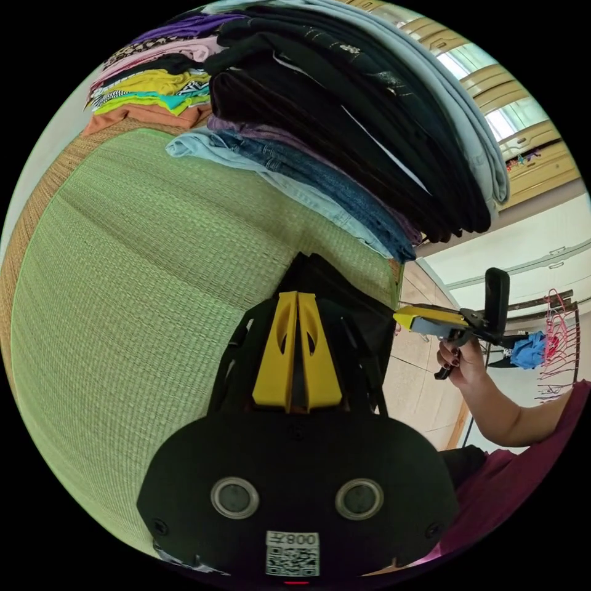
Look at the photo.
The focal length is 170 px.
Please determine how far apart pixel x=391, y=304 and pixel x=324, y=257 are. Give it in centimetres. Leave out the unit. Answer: 25.8
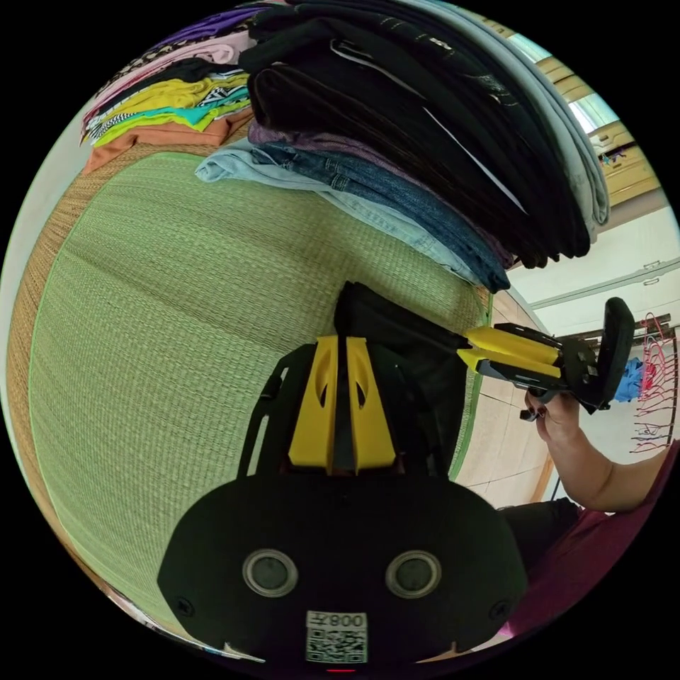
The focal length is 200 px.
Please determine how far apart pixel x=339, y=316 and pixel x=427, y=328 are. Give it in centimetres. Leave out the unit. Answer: 18.2
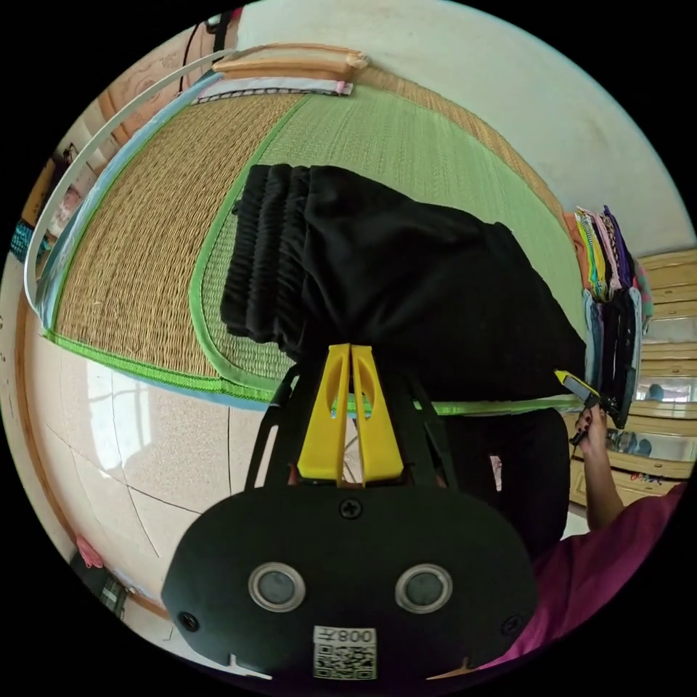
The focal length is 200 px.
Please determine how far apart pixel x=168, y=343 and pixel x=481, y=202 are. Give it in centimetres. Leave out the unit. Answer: 89.4
